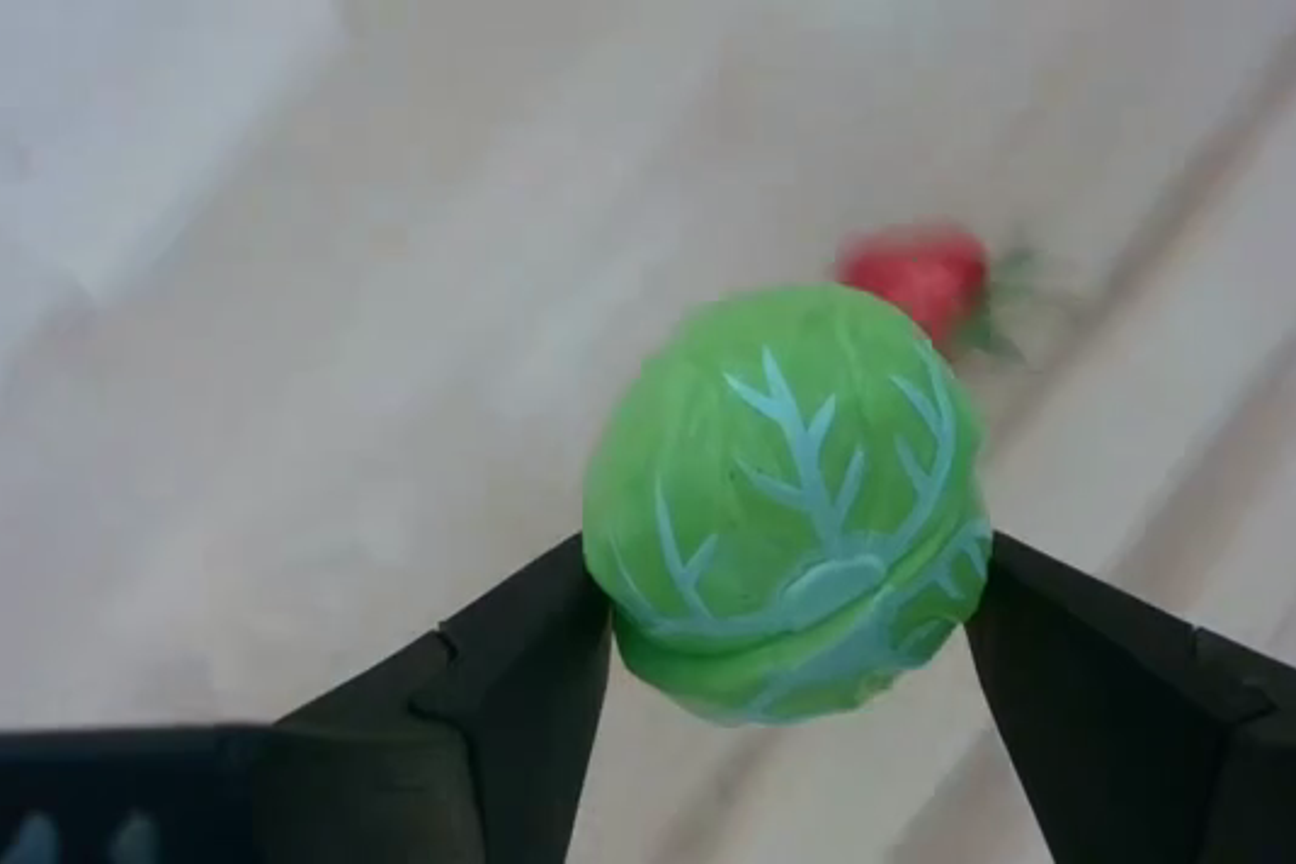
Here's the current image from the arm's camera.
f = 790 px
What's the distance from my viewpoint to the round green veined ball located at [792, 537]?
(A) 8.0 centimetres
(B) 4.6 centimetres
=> A
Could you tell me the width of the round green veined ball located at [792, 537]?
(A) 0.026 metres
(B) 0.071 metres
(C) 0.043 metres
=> C
